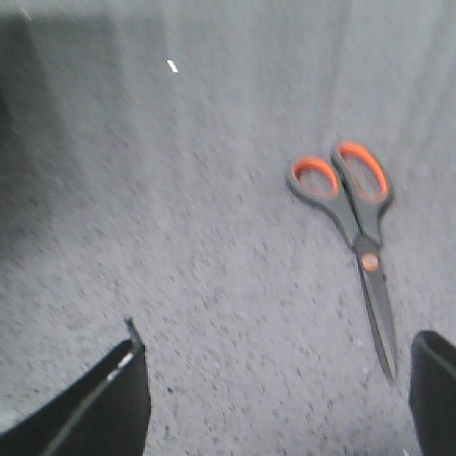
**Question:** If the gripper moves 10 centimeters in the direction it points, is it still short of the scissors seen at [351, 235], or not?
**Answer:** yes

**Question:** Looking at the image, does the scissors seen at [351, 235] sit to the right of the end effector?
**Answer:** yes

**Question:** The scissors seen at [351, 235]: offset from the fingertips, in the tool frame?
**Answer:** 5.3 centimeters right, then 5.3 centimeters down, then 22.8 centimeters forward

